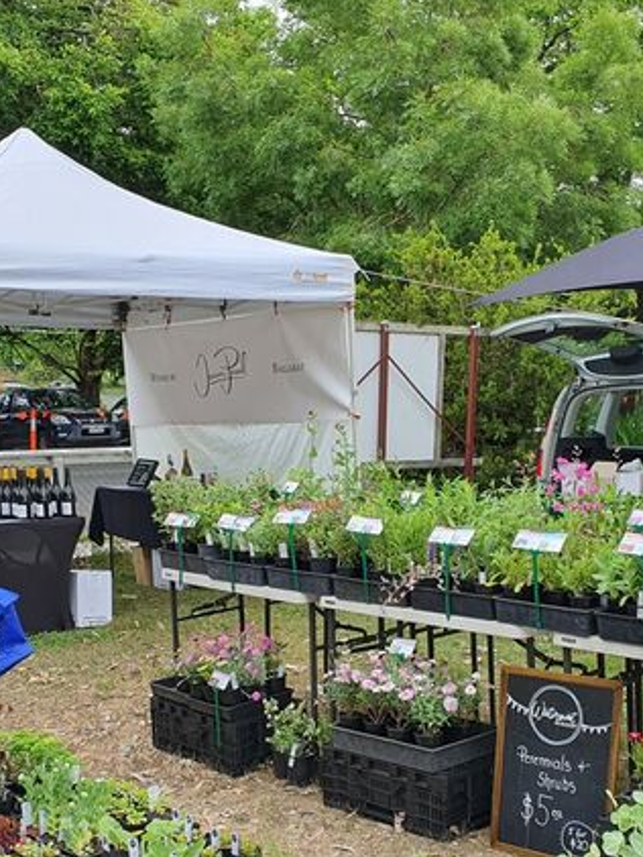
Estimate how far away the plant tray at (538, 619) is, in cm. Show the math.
Endpoints: (493, 608), (596, 624)
True span ~ 33.8 cm
Apparent span = sqrt((596 - 493)**2 + (624 - 608)**2) = 104 px
Focal length ~ 1260 px
Depth = focal length * true span / apparent span = 1260 * 33.8 / 104 = 409.5 cm
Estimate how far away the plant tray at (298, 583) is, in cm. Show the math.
Endpoints: (265, 575), (332, 587)
True span ~ 27.1 cm
Apparent span = sqrt((332 - 265)**2 + (587 - 575)**2) = 68 px
Depth = focal length * true span / apparent span = 1260 * 27.1 / 68 = 502.1 cm
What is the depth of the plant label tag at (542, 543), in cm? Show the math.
Endpoints: (512, 541), (564, 544)
True span ~ 16.7 cm
Apparent span = sqrt((564 - 512)**2 + (544 - 541)**2) = 52 px
Depth = focal length * true span / apparent span = 1260 * 16.7 / 52 = 404.7 cm
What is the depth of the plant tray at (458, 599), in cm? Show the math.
Endpoints: (409, 593), (494, 609)
True span ~ 30.5 cm
Apparent span = sqrt((494 - 409)**2 + (609 - 593)**2) = 86 px
Depth = focal length * true span / apparent span = 1260 * 30.5 / 86 = 446.9 cm
